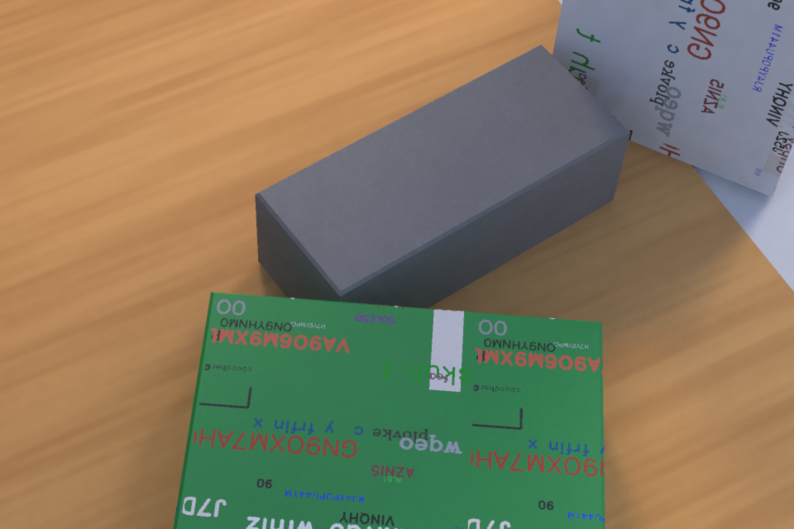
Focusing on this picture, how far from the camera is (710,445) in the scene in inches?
13.57

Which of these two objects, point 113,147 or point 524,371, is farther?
point 113,147

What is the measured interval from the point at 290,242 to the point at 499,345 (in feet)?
0.170

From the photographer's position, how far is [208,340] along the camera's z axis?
32.3 centimetres

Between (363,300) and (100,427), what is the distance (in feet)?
0.209

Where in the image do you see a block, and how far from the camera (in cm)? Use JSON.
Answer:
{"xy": [444, 190], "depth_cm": 34.8}

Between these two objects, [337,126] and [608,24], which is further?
[337,126]

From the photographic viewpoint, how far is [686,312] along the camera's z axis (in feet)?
1.198

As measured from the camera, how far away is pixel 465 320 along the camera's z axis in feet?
1.078

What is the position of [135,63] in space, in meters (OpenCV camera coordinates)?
(-0.067, -0.052, 0.402)

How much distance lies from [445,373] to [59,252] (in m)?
0.103

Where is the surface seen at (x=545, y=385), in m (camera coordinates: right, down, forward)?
(0.030, 0.025, 0.320)

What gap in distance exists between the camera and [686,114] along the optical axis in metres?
0.377

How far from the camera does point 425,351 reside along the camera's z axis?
0.324 m

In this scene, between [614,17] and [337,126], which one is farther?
[337,126]

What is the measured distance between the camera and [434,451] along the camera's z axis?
310 millimetres

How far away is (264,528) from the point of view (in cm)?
29.9

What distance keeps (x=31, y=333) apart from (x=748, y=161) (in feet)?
0.572
